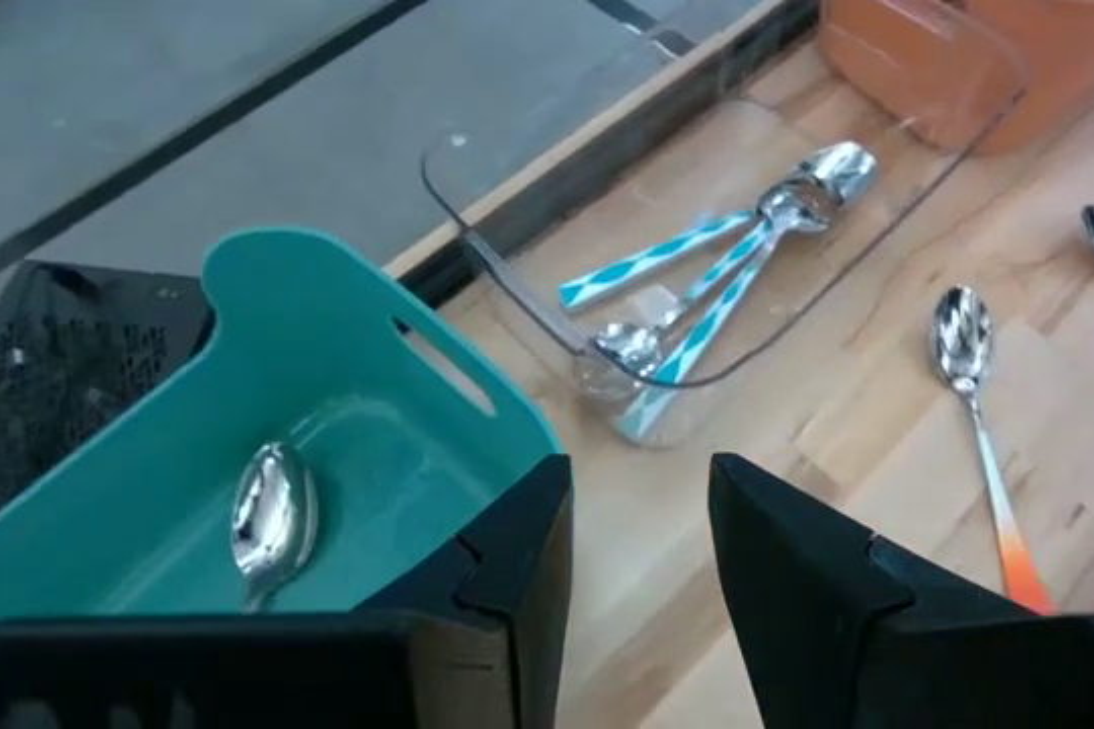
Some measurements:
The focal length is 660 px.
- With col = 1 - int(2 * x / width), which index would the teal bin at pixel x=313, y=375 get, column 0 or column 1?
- Column 1
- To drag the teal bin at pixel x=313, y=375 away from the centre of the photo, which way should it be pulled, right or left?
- Left
